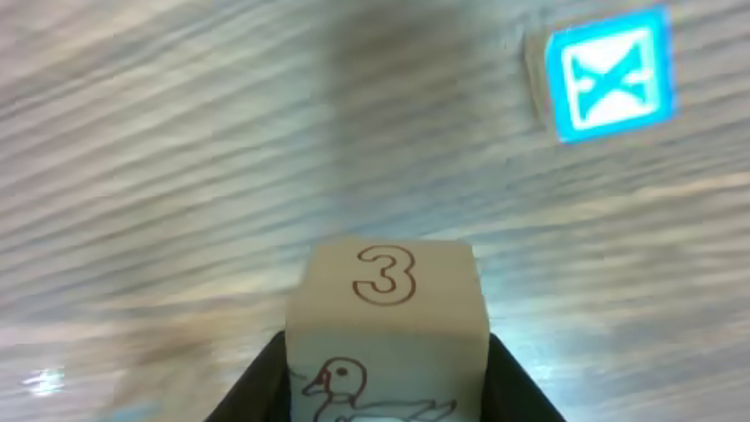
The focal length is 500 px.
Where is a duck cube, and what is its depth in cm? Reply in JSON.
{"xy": [385, 323], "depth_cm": 7.5}
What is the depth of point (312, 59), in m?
0.160
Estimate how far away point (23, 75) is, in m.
0.165
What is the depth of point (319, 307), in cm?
7.7
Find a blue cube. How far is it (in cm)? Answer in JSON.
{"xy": [608, 86], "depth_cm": 13.0}
